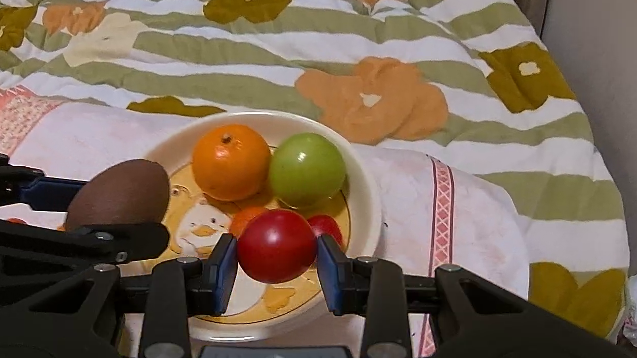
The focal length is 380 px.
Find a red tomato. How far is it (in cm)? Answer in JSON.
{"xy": [278, 243], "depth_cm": 13.4}
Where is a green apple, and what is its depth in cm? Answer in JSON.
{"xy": [306, 172], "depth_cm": 26.0}
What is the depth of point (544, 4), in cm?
99.7
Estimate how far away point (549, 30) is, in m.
1.017
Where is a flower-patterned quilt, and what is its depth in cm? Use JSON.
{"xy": [425, 59], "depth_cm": 69.0}
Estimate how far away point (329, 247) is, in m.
0.123
